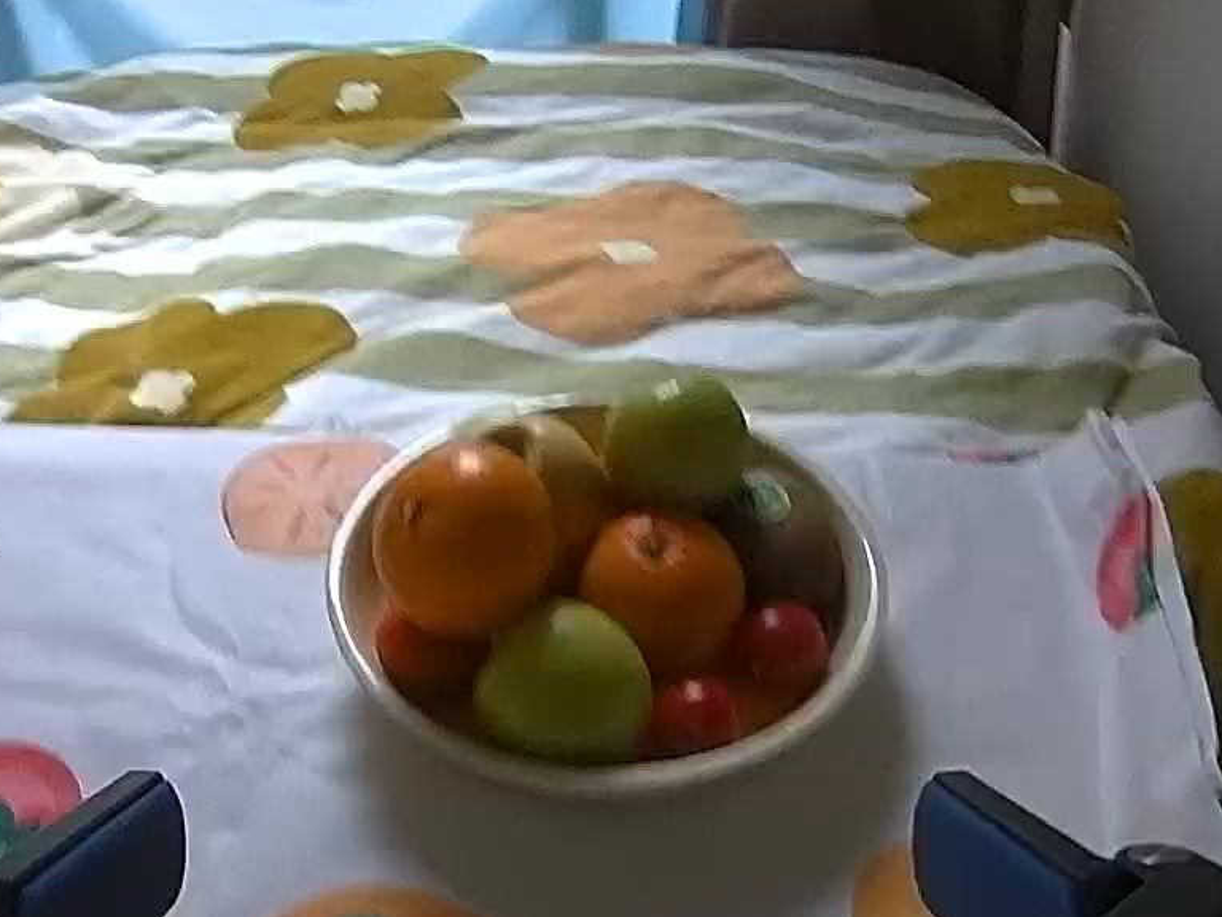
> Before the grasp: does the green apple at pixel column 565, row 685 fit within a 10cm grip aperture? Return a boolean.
true
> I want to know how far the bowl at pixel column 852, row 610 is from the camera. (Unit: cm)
42.3cm from the camera.
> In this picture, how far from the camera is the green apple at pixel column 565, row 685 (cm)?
The green apple at pixel column 565, row 685 sits about 37.2cm away.
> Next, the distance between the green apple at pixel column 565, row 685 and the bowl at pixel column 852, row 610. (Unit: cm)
About 11.9cm, straight-line.
